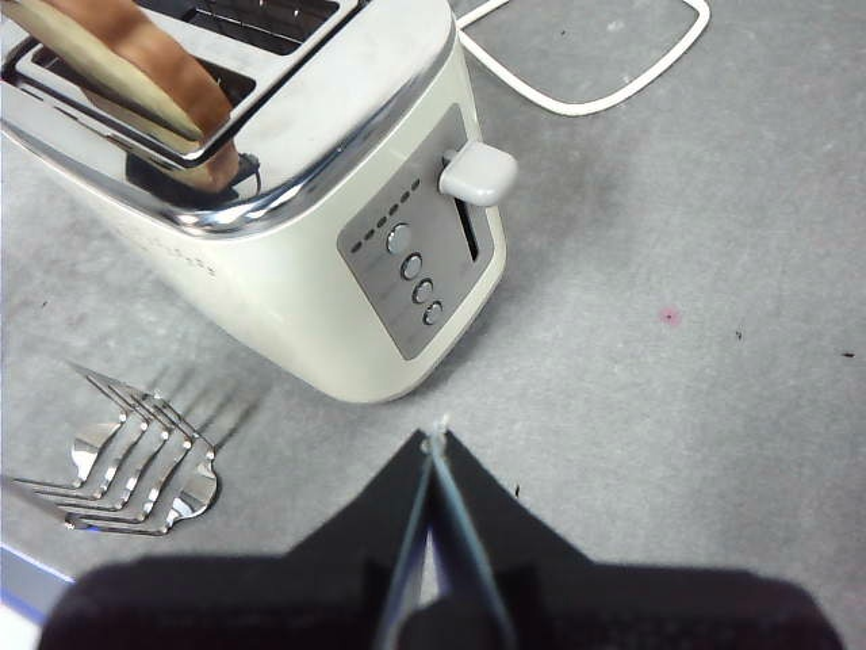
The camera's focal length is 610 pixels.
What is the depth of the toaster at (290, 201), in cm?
27.0
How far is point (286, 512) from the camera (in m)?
0.345
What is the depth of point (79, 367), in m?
0.429
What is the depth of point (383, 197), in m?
0.245
